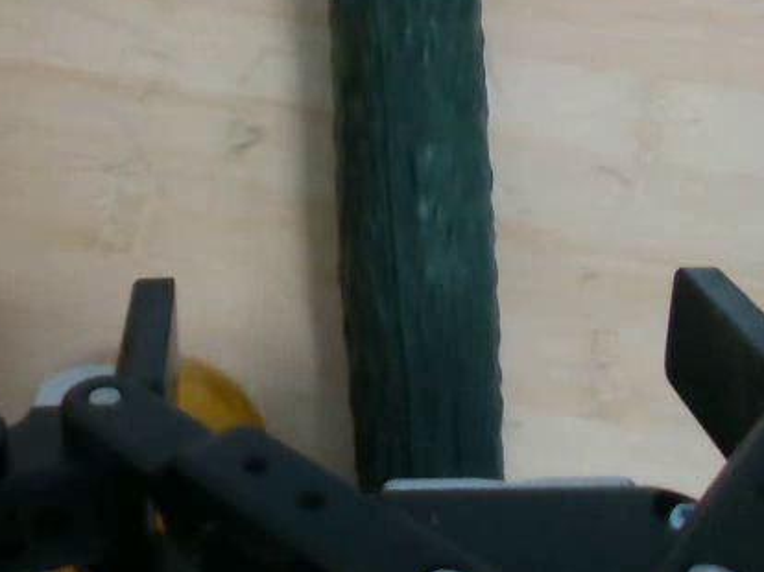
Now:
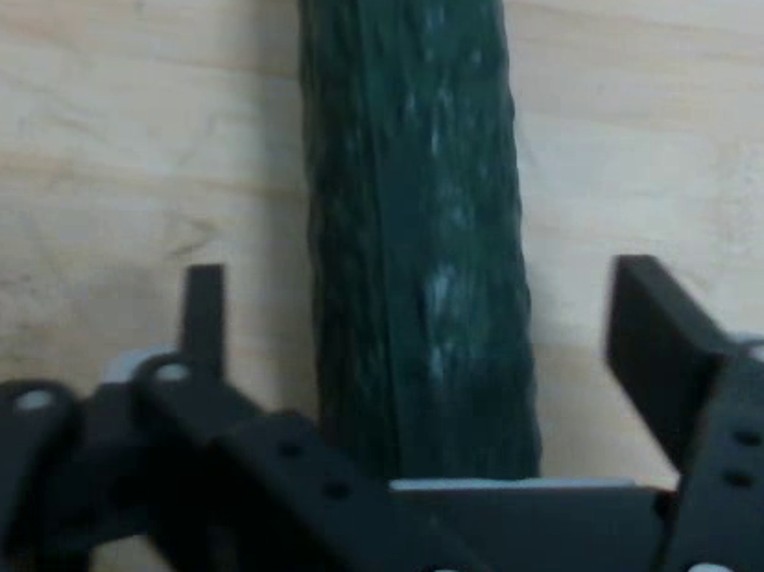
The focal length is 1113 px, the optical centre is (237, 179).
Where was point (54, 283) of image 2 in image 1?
[145, 167]
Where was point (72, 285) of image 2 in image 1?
[158, 169]
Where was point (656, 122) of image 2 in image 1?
[594, 64]
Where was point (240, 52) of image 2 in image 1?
[283, 6]
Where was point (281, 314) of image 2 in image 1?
[311, 195]
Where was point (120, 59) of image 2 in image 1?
[194, 9]
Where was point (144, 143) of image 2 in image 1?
[211, 69]
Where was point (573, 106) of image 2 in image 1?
[531, 51]
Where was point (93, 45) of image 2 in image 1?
out of view
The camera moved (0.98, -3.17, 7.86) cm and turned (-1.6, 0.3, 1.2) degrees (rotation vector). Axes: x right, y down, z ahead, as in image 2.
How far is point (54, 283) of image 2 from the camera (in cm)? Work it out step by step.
In image 1: (145, 167)
Lens distortion: small
Without the rotation = (145, 167) rotated by (1.6, -0.3, -1.2) degrees = (139, 138)
Disparity in y = 138 - 283 = -145 px
Pixels from centre = 138 - 179 = -41 px
Depth = (focal length × move down - pixels from centre × move ahead) / disparity = (1113 × (-3.17) - (-41) × 7.86) / (-145) = (-3528.21 - (-322.26)) / (-145) = -3205.95 / (-145) = 22.1 cm
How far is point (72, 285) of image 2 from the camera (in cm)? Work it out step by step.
In image 1: (158, 169)
Lens distortion: small
Without the rotation = (158, 169) rotated by (1.6, -0.3, -1.2) degrees = (152, 140)
Disparity in y = 140 - 285 = -145 px
Pixels from centre = 140 - 179 = -39 px
Depth = (focal length × move down - pixels from centre × move ahead) / disparity = (1113 × (-3.17) - (-39) × 7.86) / (-145) = (-3528.21 - (-306.54)) / (-145) = -3221.67 / (-145) = 22.2 cm
